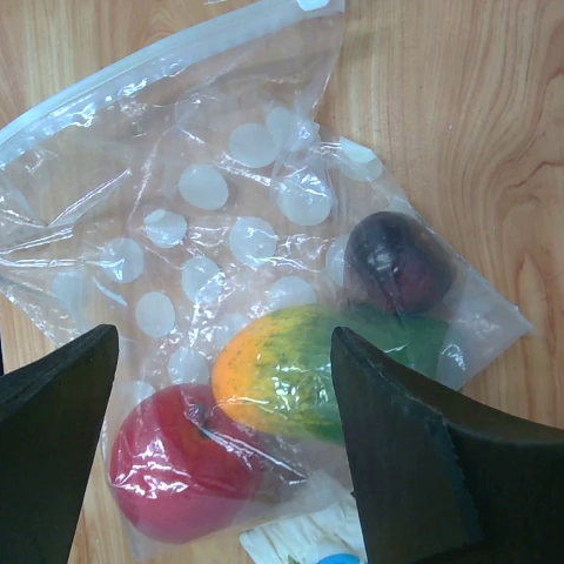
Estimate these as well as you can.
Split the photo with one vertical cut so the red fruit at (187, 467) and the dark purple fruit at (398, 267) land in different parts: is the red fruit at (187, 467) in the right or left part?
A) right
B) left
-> B) left
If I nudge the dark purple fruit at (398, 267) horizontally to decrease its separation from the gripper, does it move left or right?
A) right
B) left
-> B) left
